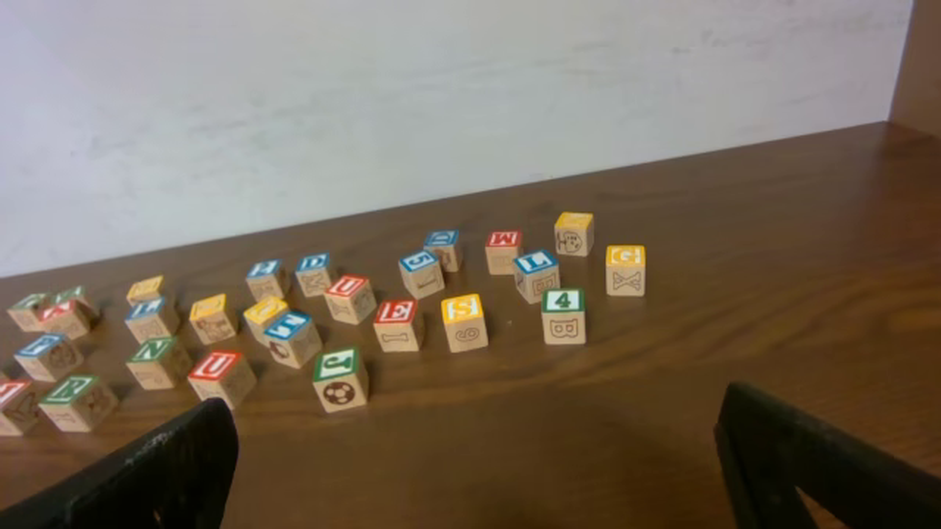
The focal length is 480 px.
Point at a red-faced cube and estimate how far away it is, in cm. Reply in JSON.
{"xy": [400, 322], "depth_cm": 36.2}
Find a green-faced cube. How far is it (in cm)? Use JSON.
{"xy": [563, 300], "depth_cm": 34.9}
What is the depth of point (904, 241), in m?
0.39
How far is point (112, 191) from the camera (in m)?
0.60
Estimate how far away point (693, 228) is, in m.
0.46
